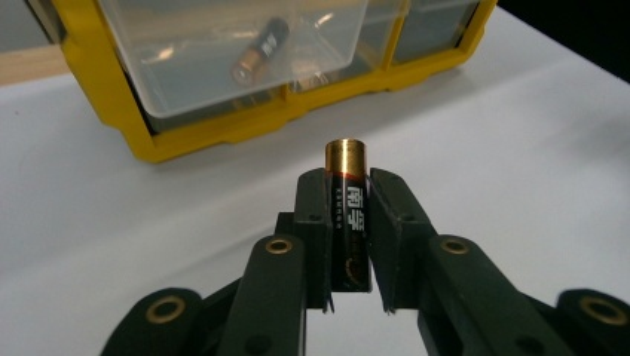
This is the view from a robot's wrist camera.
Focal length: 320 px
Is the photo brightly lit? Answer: No, it's fairly dim.
Give me the depth of the battery at pixel (349, 215). (in centimetres) Answer: 9 cm
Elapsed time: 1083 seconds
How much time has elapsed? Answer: The elapsed time is 1083 seconds.
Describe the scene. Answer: A dark gripper holds a black and copper-colored battery upright above a white surface. Behind it is a yellow-framed organizer with clear compartments, and another battery is visible in one of them.
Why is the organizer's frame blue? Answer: It isn't blue; it's yellow.
Please give distance of the battery at pixel (349, 215) from the point at (393, 101). (in centimetres) Answer: 29 cm
